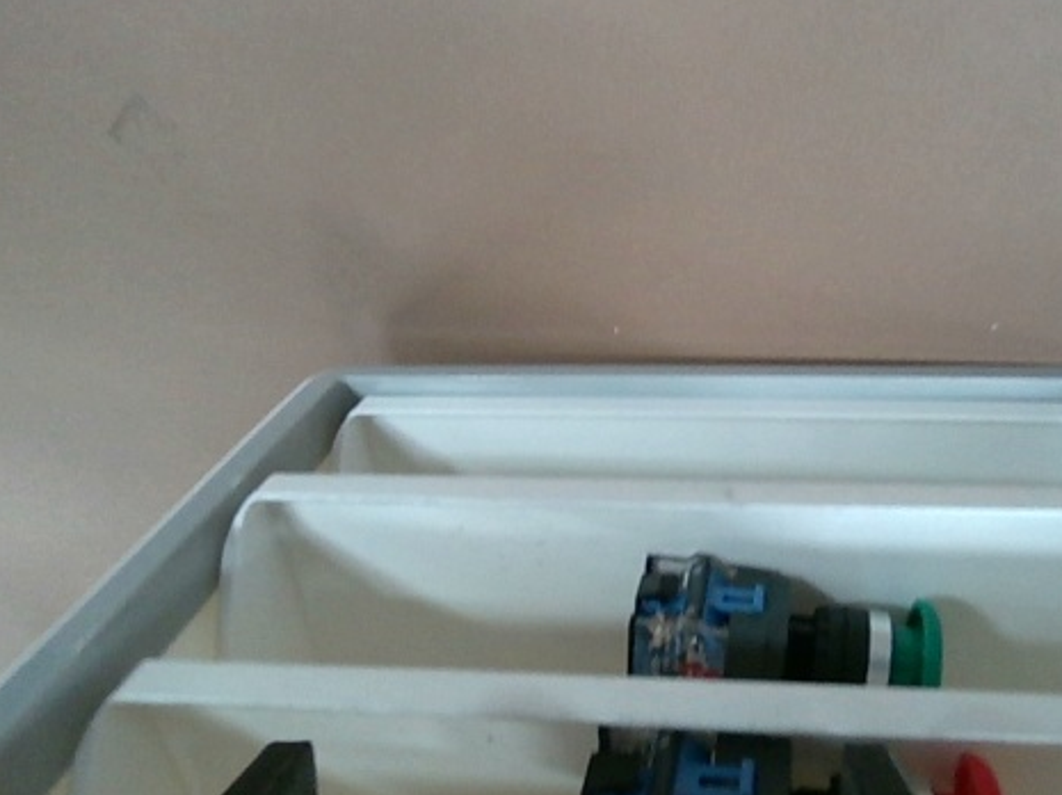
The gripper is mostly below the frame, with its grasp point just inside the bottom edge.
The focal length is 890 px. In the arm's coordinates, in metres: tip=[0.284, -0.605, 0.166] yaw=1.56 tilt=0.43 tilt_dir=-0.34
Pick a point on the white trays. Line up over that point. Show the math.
White trays: pixel (476, 563)
Going straight down, the gripper lands at: (593, 753)
Offset right in the picture ≈ -0.047 m
Offset up in the picture ≈ -0.009 m, after correcting for the viewing angle (in raw pixels, the point is above the landing spot)
Picture right, in the arm's axes = (cos(yaw), sin(yaw)) = (cos(1.56), sin(1.56)) = (0.011, 1.000)
Picture up, in the arm's axes = (-sin(yaw), cos(yaw)) = (-1.000, 0.011)
Move = offset right × picture right + offset up × picture up = -0.047 × (0.011, 1.000) + (-0.009) × (-1.000, 0.011) = (0.008, -0.047) m
Target = tip + move = (0.284, -0.605) + (0.008, -0.047) = (0.292, -0.652) m
Distance to move = √(0.008² + (-0.047)²) = 0.048 m
Lined up before the move (within 0.02 m)? 0.048 ≥ 0.02, so no
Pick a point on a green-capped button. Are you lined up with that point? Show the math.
Green-capped button: pixel (816, 638)
Going straight down, the gripper lands at: (593, 753)
Offset right in the picture ≈ 0.046 m
Offset up in the picture ≈ -0.013 m, after correcting for the viewing angle (in raw pixels, the point is above the landing spot)
Picture right, in the arm's axes = (cos(yaw), sin(yaw)) = (cos(1.56), sin(1.56)) = (0.011, 1.000)
Picture up, in the arm's axes = (-sin(yaw), cos(yaw)) = (-1.000, 0.011)
Move = offset right × picture right + offset up × picture up = 0.046 × (0.011, 1.000) + (-0.013) × (-1.000, 0.011) = (0.014, 0.046) m
Target = tip + move = (0.284, -0.605) + (0.014, 0.046) = (0.298, -0.559) m
Distance to move = √(0.014² + 0.046²) = 0.048 m
Lined up (within 0.02 m)? 0.048 ≥ 0.02, so no
